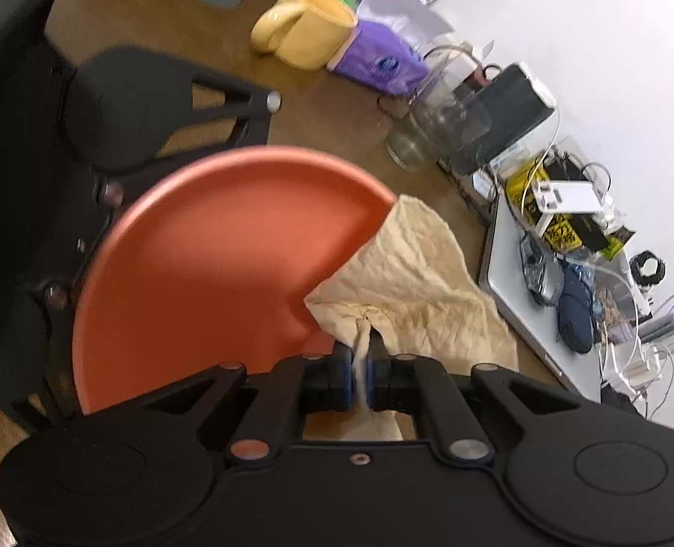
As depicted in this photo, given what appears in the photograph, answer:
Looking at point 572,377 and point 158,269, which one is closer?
point 158,269

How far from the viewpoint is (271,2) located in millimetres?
434

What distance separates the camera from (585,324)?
0.442 m

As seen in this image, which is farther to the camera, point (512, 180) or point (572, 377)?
point (512, 180)

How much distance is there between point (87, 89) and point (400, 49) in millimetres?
441

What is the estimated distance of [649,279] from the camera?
20.38 inches

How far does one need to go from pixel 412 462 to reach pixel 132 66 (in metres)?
0.135

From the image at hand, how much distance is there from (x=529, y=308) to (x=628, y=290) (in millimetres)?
325

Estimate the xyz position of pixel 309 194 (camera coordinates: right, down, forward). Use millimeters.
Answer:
(-11, -30, 141)

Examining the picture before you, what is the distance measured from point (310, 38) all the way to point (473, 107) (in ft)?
0.694

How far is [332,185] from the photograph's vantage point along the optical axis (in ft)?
0.451

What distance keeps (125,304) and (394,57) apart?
451 mm

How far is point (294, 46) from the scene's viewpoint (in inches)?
14.26

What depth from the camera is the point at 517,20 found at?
0.455m

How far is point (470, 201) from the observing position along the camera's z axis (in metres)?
0.475

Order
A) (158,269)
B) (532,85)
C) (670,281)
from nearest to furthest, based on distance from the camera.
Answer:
(158,269), (532,85), (670,281)

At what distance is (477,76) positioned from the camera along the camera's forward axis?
45.9 cm

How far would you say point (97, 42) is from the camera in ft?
0.773

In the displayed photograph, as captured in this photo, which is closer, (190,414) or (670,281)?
(190,414)

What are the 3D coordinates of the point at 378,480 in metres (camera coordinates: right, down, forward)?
(0.006, 0.032, 0.051)

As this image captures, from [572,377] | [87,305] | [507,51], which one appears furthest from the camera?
[507,51]

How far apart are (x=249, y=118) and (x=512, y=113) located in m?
0.384

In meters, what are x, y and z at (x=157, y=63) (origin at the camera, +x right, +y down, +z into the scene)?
(-0.064, -0.072, 0.103)
